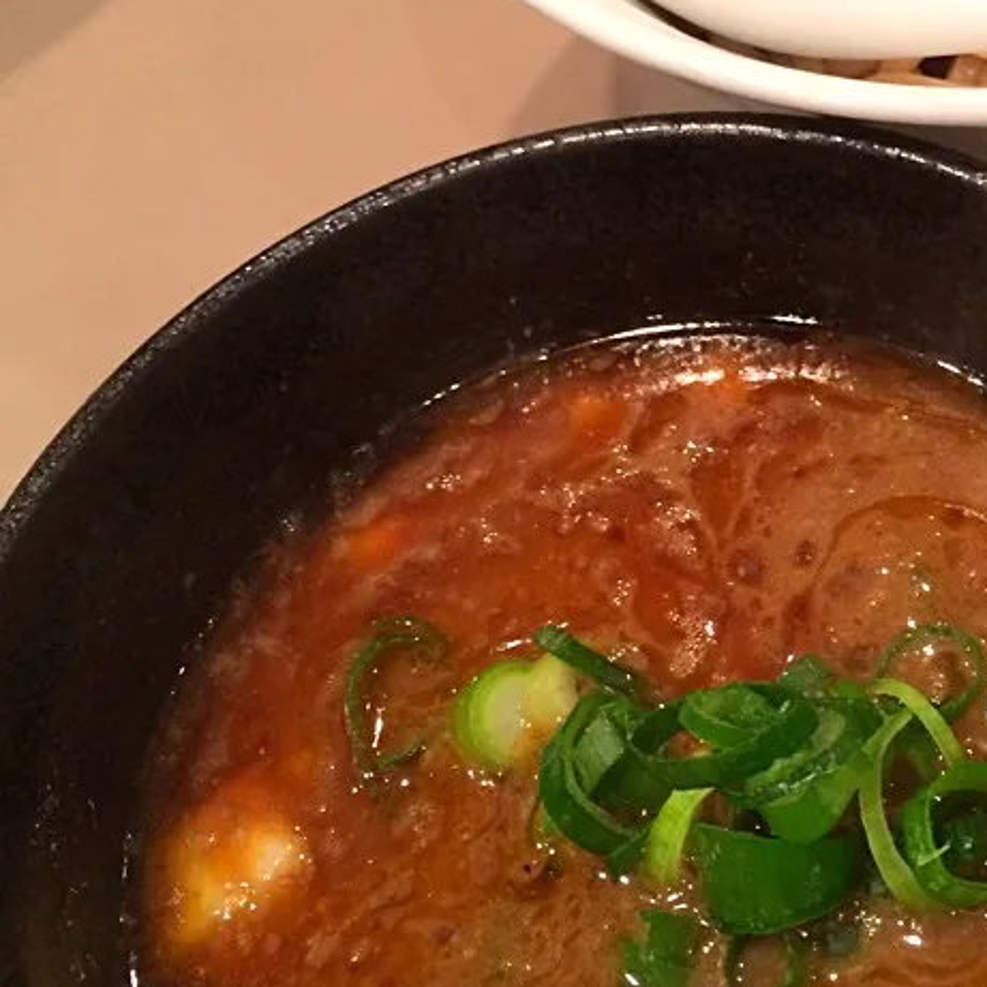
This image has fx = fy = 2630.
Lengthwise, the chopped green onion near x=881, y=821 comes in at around 2.3 cm.
